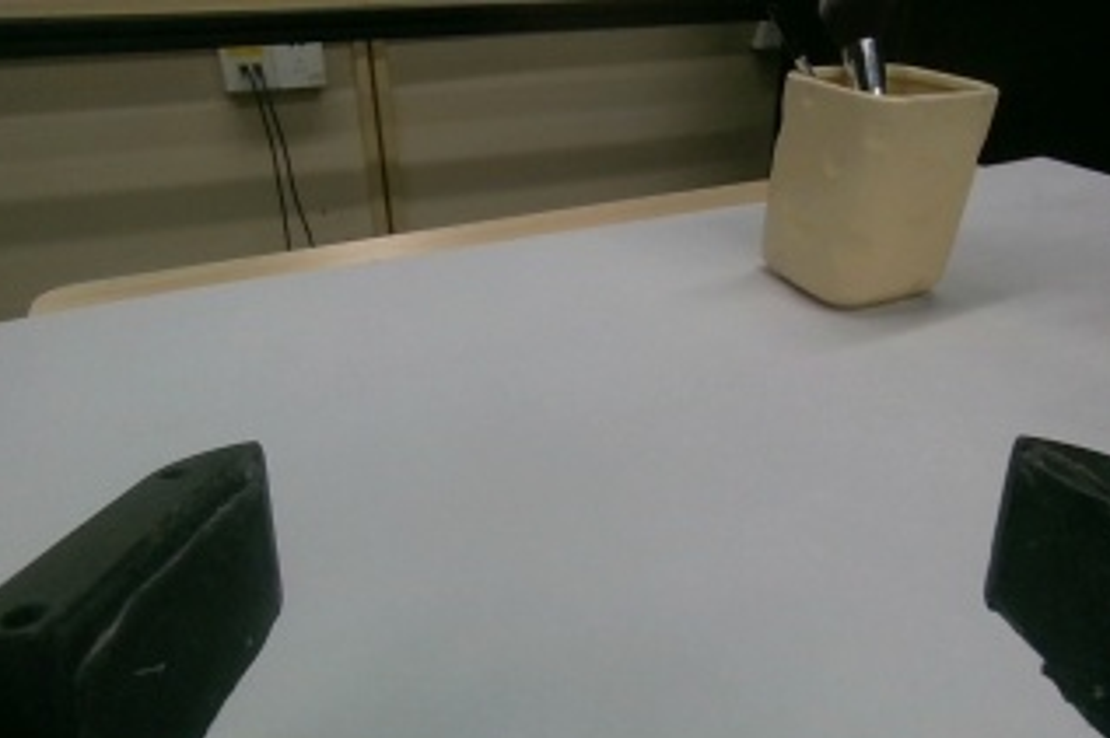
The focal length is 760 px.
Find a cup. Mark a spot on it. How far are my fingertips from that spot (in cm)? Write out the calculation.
Where the fingertips would meet: at (622, 471), depth ~ 11.4 cm
Cup: at (873, 187), depth ~ 36.3 cm
Forward = object depth - fingertip depth = 36.3 - 11.4 = 24.9 cm
Right of the fingertips ~ 14.2 cm
Down from the fingertips ~ -12.0 cm
Distance = sqrt(forward**2 + right**2 + down**2) = sqrt(24.9**2 + 14.2**2 + (-12.0)**2) = 31.1 cm
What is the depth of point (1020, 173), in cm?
61.7
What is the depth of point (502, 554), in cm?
25.2
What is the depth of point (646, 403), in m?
0.33
